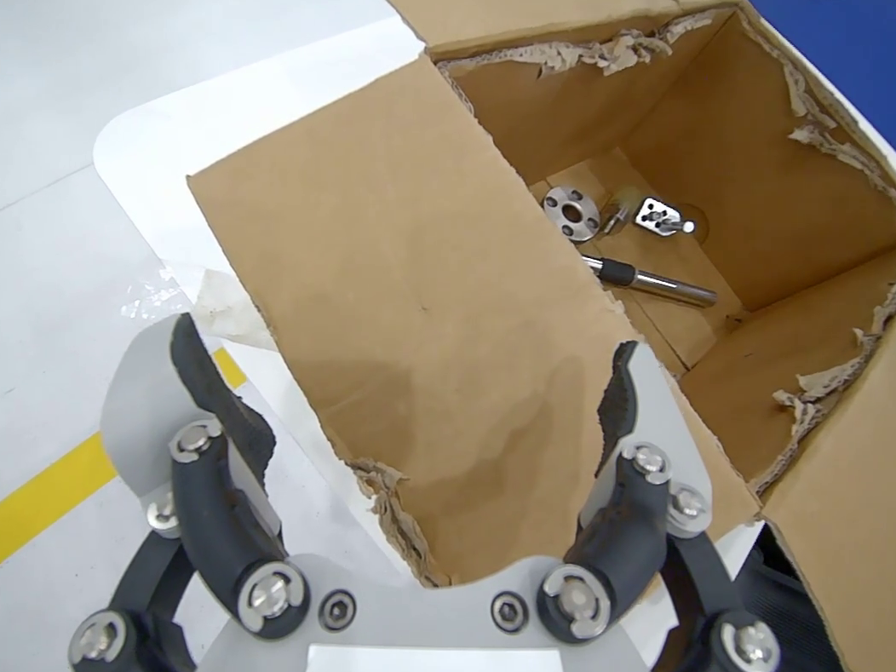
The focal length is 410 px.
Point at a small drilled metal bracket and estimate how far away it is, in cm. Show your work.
Location: (658, 215)
Edges: (639, 208), (688, 233)
Span in the image = sqrt((688 - 639)^2 + (233 - 208)^2) = 55 px
Actual span: about 5.3 cm
Distance = focal length * actual span / span in the image = 410 * 5.3 / 55 = 39.5 cm
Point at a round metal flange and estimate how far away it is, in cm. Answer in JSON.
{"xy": [571, 211], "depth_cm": 35.7}
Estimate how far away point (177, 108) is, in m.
0.332
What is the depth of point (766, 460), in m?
0.160
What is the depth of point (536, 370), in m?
0.149
